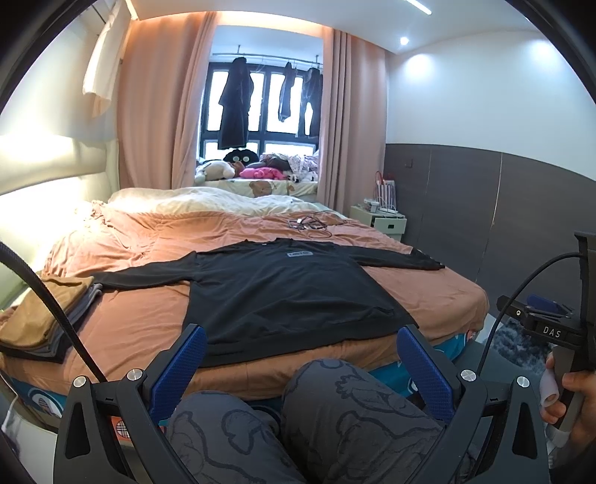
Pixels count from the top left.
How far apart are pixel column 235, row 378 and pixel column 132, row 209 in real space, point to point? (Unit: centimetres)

about 122.4 centimetres

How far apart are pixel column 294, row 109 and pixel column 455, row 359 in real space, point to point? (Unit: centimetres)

about 274.6 centimetres

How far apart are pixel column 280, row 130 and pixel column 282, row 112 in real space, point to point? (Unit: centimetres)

about 36.9 centimetres

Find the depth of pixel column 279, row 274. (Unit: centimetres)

about 68.8 centimetres

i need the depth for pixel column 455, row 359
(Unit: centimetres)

about 63.8 centimetres

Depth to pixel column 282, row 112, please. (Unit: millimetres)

about 2158 millimetres

